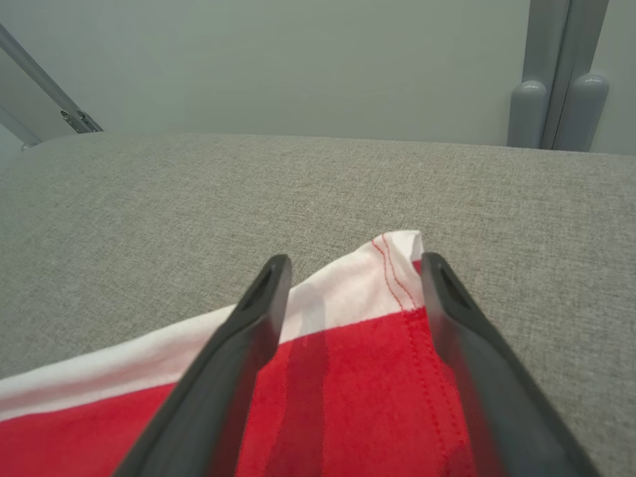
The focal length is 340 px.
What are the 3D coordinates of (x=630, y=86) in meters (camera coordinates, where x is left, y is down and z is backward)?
(-0.308, -0.150, -0.301)

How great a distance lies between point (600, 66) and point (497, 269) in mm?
330

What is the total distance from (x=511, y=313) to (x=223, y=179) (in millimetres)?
159

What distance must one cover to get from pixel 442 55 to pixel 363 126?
145mm

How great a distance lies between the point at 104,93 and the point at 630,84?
2.712 ft

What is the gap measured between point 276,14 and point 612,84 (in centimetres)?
37.3

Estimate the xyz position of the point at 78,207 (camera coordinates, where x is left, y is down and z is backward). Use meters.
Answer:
(0.152, -0.020, -0.223)

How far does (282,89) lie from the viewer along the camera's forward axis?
488 mm

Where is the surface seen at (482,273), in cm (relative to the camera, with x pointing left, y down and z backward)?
(-5.7, 1.2, -11.4)

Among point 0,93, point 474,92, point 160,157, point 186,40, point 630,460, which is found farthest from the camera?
point 0,93

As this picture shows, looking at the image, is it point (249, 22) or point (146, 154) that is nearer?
point (146, 154)

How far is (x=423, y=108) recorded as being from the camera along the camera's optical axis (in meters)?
0.42

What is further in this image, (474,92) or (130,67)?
(130,67)

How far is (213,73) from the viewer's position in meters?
0.52

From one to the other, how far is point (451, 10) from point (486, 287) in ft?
1.07

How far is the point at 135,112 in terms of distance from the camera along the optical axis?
68.6 centimetres

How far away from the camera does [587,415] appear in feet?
0.27

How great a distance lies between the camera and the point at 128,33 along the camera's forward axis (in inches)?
20.47

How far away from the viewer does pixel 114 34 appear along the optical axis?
53.4 cm

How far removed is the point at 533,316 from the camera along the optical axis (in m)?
0.10

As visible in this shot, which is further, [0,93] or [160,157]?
[0,93]

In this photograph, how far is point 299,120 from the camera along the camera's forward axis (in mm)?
522

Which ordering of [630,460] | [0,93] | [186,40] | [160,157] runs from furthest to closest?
[0,93] > [186,40] > [160,157] > [630,460]
